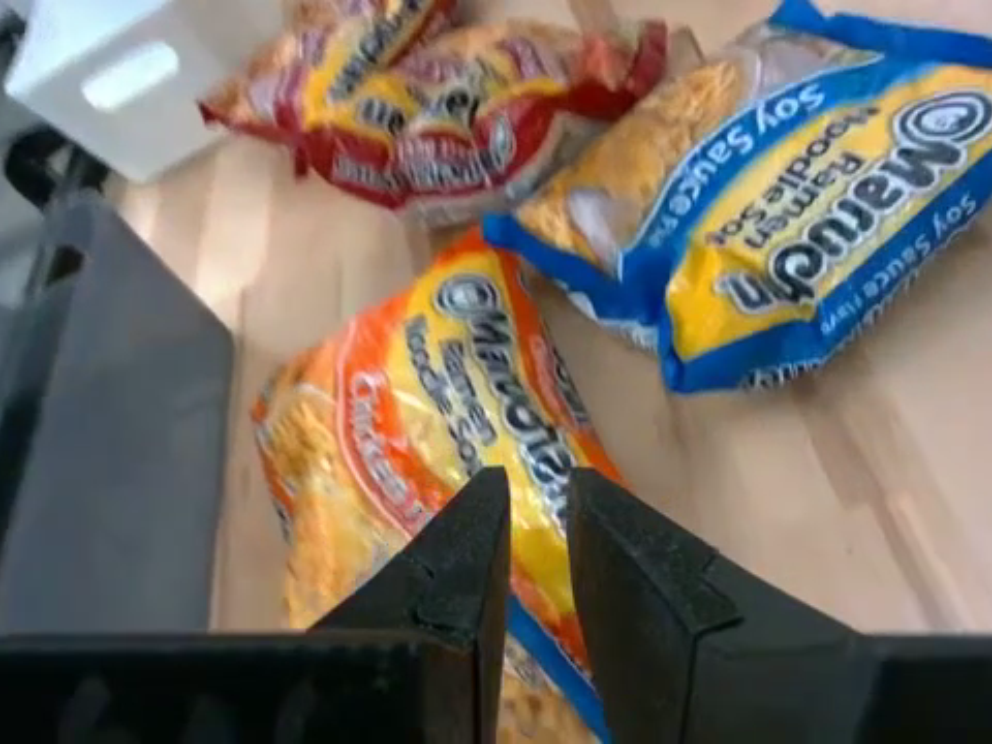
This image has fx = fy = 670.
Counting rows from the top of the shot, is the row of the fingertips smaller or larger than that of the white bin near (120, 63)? The row number is larger for the fingertips.
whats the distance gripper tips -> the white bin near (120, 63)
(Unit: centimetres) Something like 36.8 cm.
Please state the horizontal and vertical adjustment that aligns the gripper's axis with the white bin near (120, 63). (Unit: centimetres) The in-plane displacement from the gripper axis to the white bin near (120, 63) amounts to 20.1 cm left and 9.3 cm up.
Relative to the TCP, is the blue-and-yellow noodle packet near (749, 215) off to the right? Yes.
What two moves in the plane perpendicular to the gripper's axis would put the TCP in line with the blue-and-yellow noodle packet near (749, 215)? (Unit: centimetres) Move the gripper 7.0 cm right and 3.3 cm up.
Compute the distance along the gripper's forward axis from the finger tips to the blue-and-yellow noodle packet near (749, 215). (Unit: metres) 0.105 m forward.
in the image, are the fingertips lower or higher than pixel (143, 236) The fingertips are lower in the image.
